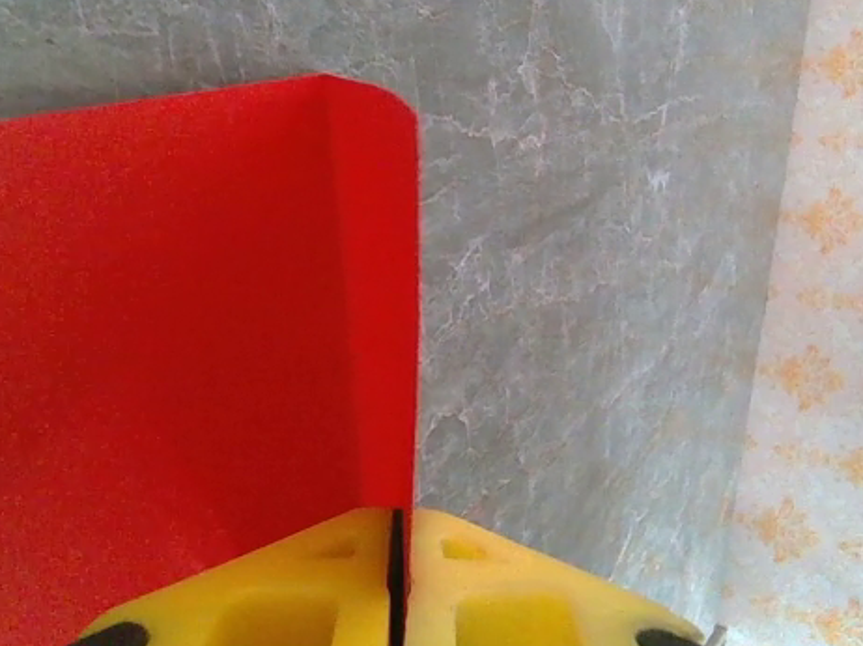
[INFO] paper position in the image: <90, 391>
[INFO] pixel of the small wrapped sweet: Not in frame
